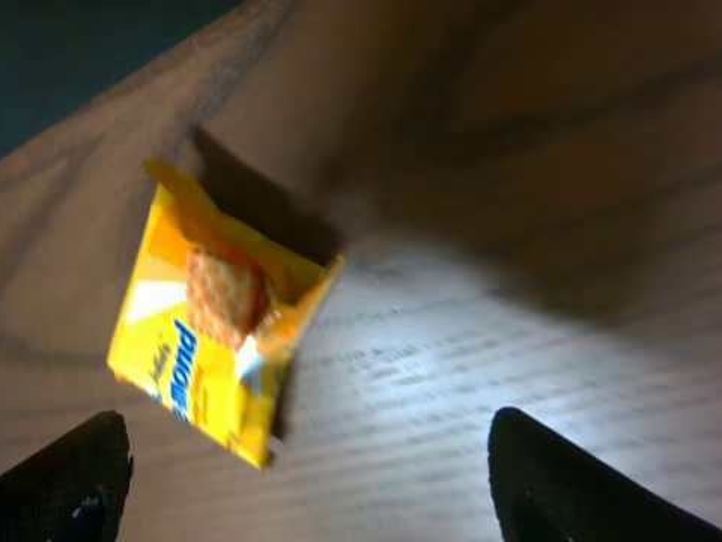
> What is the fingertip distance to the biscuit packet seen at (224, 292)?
Distance is 4 cm.
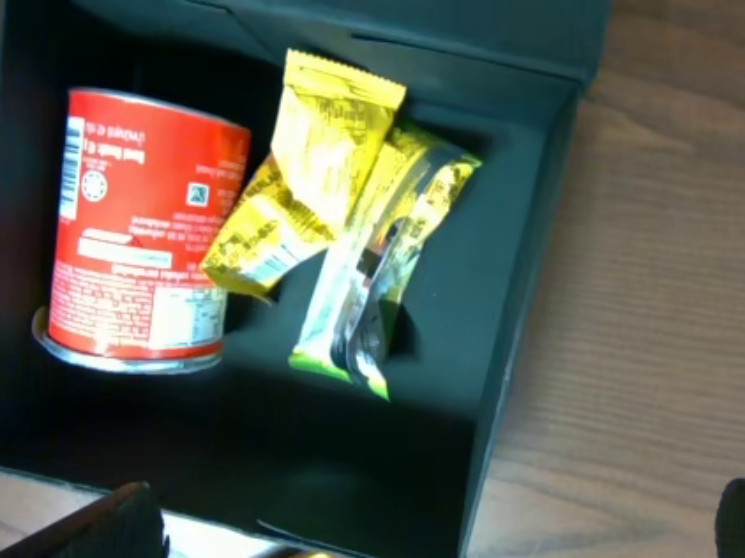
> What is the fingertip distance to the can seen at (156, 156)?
Distance is 17 cm.
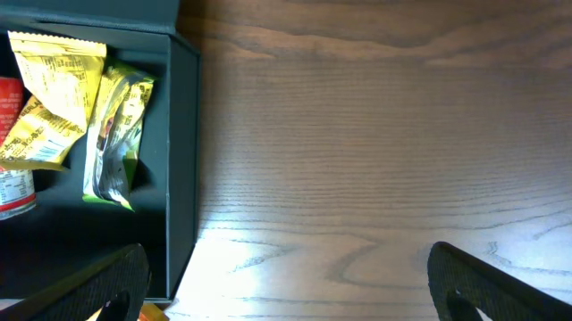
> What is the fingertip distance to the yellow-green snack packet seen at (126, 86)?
Distance is 19 cm.
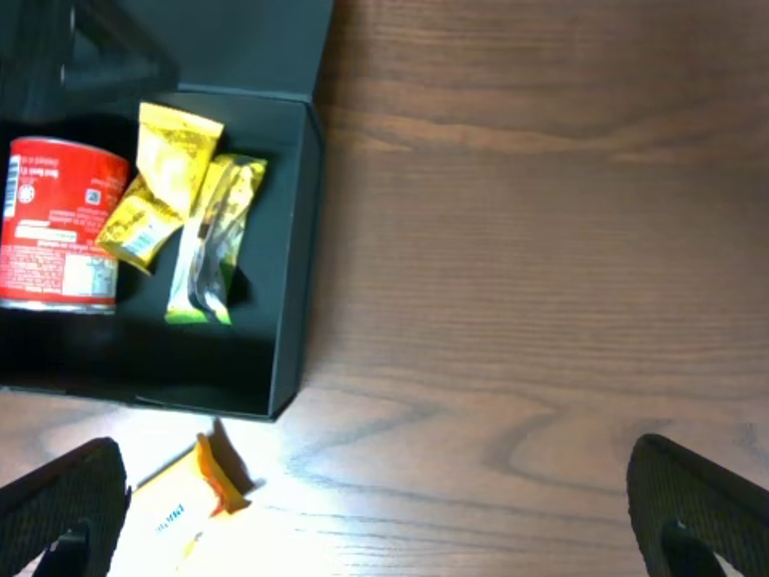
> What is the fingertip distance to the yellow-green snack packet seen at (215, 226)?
Distance is 26 cm.
